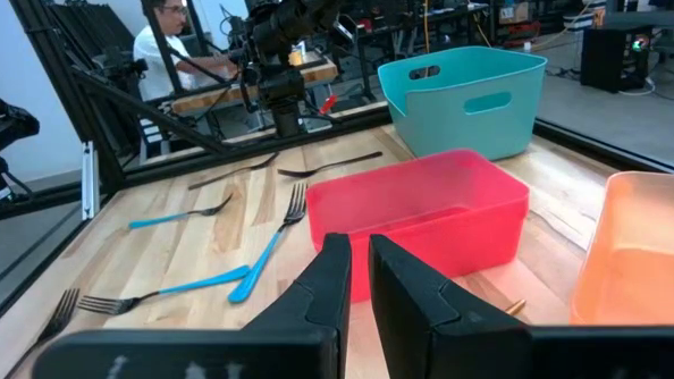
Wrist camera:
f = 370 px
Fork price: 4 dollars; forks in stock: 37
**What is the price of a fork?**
A fork costs 4 dollars.

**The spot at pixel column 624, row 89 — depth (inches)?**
124.0

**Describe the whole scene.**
Several forks, some with blue handles, lie on a wooden tabletop next to pink, teal and orange plastic bins. Black gripper fingers reach in from the bottom of the view. Behind the table there is a black frame, a robot arm, and a person in a white shirt in a workshop-like room.

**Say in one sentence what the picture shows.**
A black gripper is over a wooden table with forks and colourful plastic bins on it.

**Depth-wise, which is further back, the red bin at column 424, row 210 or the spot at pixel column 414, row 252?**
red bin at column 424, row 210

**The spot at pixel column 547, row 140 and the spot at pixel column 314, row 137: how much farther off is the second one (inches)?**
8.2

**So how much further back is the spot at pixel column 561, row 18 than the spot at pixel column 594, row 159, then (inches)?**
185.5

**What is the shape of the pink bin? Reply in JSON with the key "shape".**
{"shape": "rectangular"}

